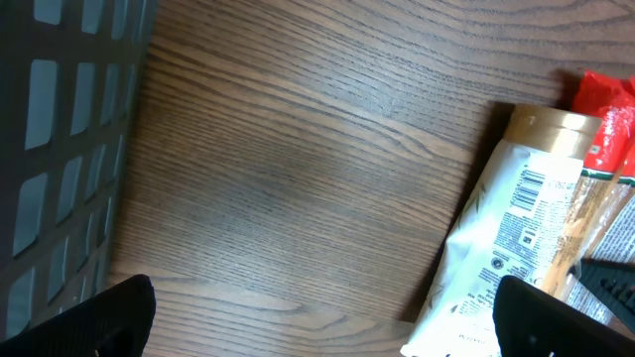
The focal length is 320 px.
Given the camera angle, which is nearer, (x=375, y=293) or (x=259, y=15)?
(x=259, y=15)

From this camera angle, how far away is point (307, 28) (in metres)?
0.21

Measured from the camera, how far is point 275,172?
0.762 ft

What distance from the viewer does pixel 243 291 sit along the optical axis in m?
0.26

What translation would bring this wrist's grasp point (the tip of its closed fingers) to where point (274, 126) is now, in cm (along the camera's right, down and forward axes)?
(-3.0, -7.0, 12.8)

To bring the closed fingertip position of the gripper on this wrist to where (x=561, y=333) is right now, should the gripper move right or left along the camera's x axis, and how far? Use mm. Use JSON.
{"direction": "right", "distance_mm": 51}

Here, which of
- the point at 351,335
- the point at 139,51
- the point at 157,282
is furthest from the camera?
the point at 351,335

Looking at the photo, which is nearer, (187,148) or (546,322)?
(546,322)

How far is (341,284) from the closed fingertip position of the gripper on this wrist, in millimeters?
178

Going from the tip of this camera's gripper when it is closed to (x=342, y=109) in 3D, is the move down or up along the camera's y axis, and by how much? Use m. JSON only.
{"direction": "up", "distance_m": 0.082}

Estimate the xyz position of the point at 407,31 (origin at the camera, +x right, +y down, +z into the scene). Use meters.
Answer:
(0.058, -0.098, 0.213)

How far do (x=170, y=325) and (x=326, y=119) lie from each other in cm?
20.9

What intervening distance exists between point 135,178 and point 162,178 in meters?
0.02

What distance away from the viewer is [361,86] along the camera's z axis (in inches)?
8.68

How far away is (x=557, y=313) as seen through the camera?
0.07 m

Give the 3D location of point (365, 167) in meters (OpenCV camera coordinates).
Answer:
(0.034, -0.009, 0.237)

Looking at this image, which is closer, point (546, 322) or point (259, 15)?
point (546, 322)

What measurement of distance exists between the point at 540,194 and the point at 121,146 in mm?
274

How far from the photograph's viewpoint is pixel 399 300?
10.77 inches

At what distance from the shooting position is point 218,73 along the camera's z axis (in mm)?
210

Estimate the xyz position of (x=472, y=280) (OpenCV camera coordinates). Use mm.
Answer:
(119, 78, 248)

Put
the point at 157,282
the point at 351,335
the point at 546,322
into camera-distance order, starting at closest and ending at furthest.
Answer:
1. the point at 546,322
2. the point at 157,282
3. the point at 351,335

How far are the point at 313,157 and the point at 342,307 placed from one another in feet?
0.43

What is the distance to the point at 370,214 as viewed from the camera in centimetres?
24.8

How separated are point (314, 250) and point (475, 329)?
140mm

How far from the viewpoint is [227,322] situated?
0.871 ft

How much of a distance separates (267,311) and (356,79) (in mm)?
196
